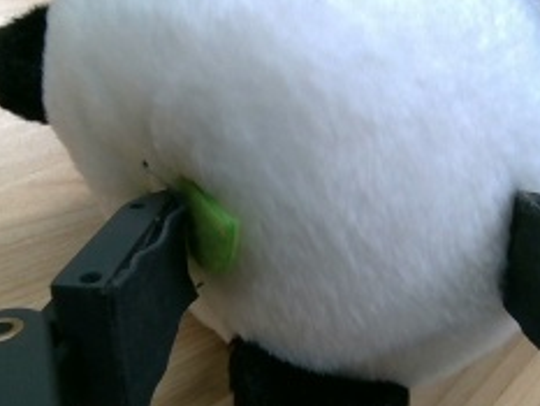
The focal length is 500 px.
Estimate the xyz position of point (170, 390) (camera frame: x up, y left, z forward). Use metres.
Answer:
(-0.052, 0.028, 0.140)

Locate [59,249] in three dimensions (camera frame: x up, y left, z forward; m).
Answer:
(-0.015, 0.067, 0.163)

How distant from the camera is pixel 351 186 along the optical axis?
3.47 inches

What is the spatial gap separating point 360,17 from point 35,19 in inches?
2.83

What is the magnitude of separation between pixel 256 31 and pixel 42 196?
0.391 ft

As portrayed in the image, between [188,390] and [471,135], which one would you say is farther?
[188,390]

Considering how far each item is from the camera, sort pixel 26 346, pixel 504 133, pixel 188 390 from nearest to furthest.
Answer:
pixel 26 346, pixel 504 133, pixel 188 390

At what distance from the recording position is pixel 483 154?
0.275ft

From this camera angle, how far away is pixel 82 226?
0.561 feet

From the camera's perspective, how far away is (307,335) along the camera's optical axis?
8.9 centimetres

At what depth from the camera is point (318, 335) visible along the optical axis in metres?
0.088

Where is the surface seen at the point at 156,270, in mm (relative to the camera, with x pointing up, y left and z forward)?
(-11, 18, 80)

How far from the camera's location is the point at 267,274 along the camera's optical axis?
0.087 m

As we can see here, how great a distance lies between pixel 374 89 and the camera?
0.087m

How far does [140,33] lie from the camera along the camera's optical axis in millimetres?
96

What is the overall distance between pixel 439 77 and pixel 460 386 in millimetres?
111

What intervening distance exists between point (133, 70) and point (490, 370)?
147 millimetres

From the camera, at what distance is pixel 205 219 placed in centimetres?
8.8

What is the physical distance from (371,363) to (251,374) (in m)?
0.023

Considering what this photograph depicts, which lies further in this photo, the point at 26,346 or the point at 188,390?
the point at 188,390

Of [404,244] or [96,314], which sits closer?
[96,314]

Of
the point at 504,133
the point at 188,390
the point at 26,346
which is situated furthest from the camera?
the point at 188,390

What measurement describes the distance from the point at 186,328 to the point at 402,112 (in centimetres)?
9.8
